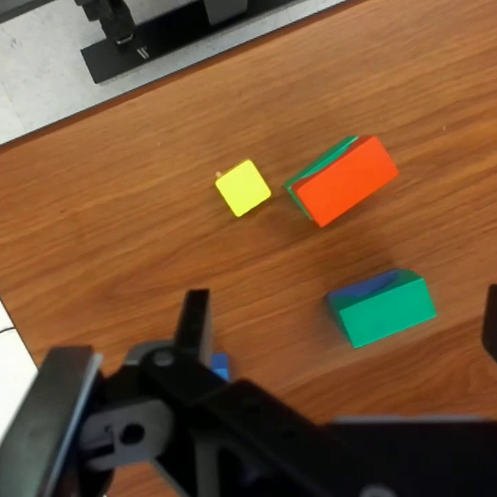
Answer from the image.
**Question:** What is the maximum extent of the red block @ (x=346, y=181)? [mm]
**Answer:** 60 mm

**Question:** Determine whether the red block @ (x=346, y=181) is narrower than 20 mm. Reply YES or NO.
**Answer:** NO

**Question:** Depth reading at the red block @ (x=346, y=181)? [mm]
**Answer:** 324 mm

